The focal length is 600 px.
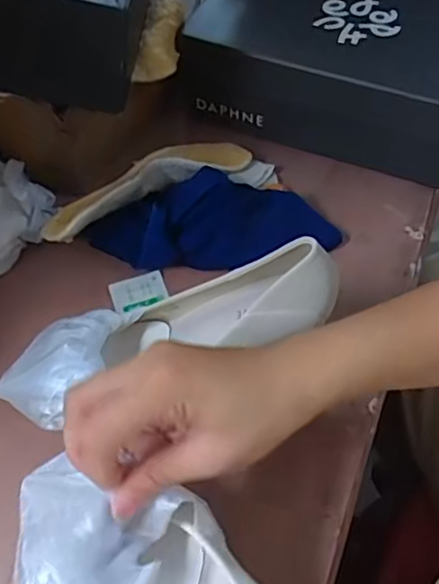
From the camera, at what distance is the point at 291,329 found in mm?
369

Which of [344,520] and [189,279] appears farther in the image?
[189,279]

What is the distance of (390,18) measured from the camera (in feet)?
1.81

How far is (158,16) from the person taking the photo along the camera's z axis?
525 millimetres

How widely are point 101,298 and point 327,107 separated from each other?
25.7 cm

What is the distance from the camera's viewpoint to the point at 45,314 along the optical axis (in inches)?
19.32

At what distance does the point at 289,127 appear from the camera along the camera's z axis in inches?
22.40

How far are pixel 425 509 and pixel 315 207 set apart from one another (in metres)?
0.33

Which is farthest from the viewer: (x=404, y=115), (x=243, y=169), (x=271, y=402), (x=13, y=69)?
(x=243, y=169)

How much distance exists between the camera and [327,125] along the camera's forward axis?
541mm

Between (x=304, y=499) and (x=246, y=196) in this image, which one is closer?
(x=304, y=499)

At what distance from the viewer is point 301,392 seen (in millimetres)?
291

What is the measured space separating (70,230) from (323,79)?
25.1 centimetres

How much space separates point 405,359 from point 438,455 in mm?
365

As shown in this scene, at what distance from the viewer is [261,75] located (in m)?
0.53

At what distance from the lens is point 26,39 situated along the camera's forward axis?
1.420 feet

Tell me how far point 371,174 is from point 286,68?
0.13 m

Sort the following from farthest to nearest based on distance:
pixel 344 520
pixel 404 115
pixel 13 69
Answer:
pixel 404 115 > pixel 13 69 > pixel 344 520

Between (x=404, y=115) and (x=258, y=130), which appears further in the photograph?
(x=258, y=130)

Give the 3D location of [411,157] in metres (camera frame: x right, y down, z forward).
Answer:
(0.175, -0.123, 0.535)

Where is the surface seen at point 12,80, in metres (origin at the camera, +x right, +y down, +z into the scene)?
(-0.155, -0.159, 0.459)

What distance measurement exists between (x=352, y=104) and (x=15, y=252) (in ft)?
1.04

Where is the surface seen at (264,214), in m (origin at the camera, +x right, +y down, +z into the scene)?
(0.041, -0.069, 0.524)
